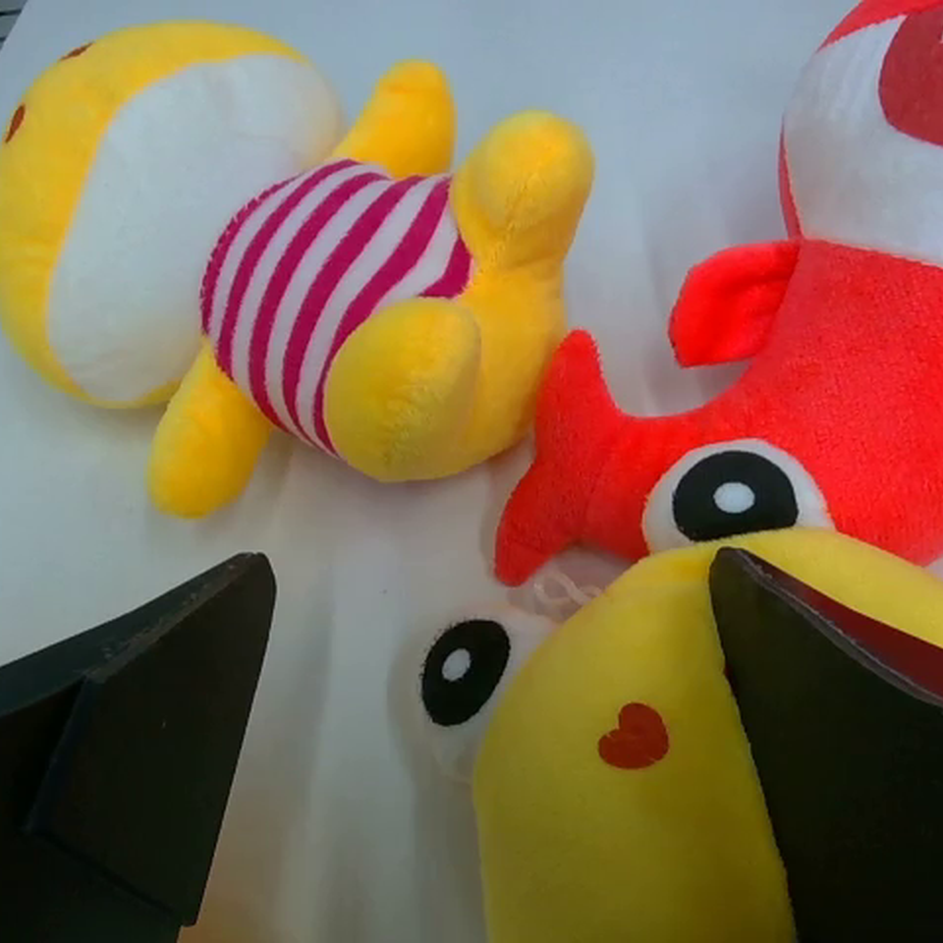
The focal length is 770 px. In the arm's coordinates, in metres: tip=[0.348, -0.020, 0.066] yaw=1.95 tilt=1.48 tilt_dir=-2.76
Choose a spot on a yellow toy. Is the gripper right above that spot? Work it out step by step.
Yellow toy: at (173, 181)
Going straight down, the gripper lands at: (498, 620)
Offset right in the picture: about -0.079 m
Offset up in the picture: about 0.102 m
Picture right, in the arm's axes = (cos(yaw), sin(yaw)) = (cos(1.95), sin(1.95)) = (-0.370, 0.929)
Picture up, in the arm's axes = (-sin(yaw), cos(yaw)) = (-0.929, -0.370)
Move = offset right * picture right + offset up * picture up = -0.079 * (-0.370, 0.929) + 0.102 * (-0.929, -0.370) = (-0.066, -0.111) m
New position = tip + move = (0.348, -0.020) + (-0.066, -0.111) = (0.282, -0.131) m
Distance to move = sqrt((-0.066)^2 + (-0.111)^2) = 0.129 m
Lined up (within 0.02 m)? 0.129 >= 0.02, so no
